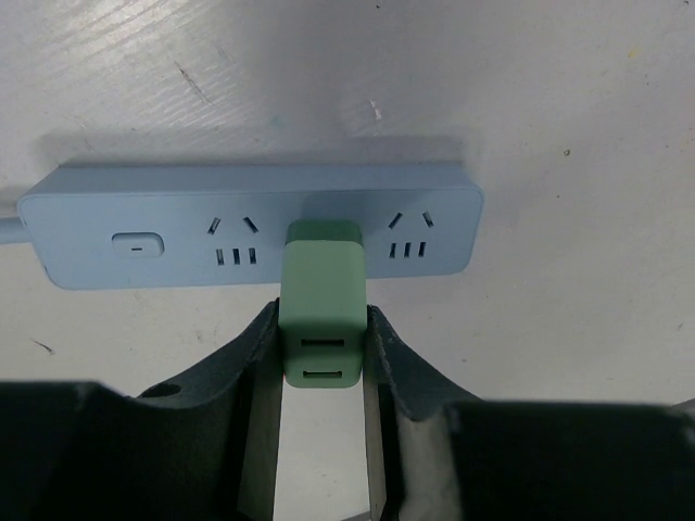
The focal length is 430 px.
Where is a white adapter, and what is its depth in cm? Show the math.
Position in the image: (143, 227)
Edge pixels: (26, 228), (477, 224)
Size in pixels = sqrt((477 - 26)^2 + (228 - 224)^2) = 451 px
Real size: about 17.1 cm
Depth = focal length * real size / size in pixels = 430 * 17.1 / 451 = 16.3 cm
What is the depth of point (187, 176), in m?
0.161
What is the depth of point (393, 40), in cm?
15.3
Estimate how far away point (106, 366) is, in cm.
23.6
